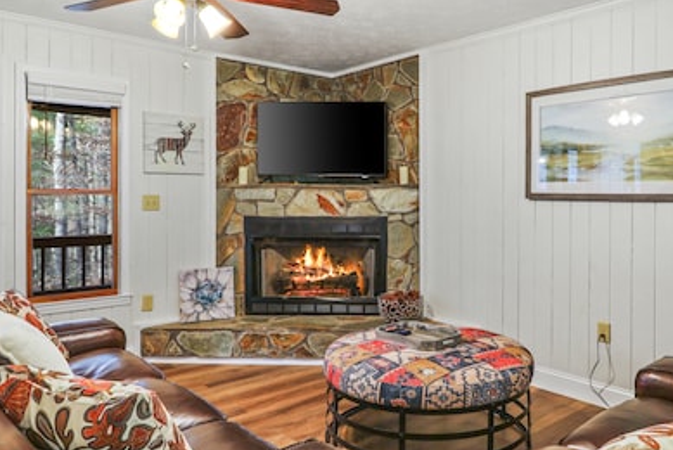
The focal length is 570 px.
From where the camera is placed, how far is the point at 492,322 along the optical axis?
12.7 feet

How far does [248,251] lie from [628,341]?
2880 mm

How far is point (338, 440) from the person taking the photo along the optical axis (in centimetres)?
255

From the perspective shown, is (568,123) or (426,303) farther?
(426,303)

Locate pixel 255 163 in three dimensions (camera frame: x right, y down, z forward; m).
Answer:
(-0.65, -0.51, 4.83)

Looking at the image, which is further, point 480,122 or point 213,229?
point 213,229

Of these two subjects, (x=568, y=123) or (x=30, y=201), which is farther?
(x=30, y=201)

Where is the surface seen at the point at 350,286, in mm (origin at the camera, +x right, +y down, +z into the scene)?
(125, 495, 4630)

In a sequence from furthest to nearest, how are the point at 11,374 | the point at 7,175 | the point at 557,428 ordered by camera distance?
the point at 7,175 > the point at 557,428 > the point at 11,374

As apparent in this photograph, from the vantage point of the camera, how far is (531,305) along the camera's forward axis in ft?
11.8

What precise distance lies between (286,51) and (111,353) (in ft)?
8.75

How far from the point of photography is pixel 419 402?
2.15m

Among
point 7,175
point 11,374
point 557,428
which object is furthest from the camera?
point 7,175

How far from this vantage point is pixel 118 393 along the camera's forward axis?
120 cm

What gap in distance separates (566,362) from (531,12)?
7.03 ft

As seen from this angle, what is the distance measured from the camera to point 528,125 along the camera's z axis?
141 inches

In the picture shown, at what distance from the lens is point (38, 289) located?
412 cm

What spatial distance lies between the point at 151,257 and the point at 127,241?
0.68ft

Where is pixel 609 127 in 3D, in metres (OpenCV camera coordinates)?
(1.57, -0.56, 3.13)

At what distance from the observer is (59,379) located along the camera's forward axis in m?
1.24

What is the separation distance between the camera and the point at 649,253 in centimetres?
297

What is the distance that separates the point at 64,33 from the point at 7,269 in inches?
61.8

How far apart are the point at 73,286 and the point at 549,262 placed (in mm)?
3272
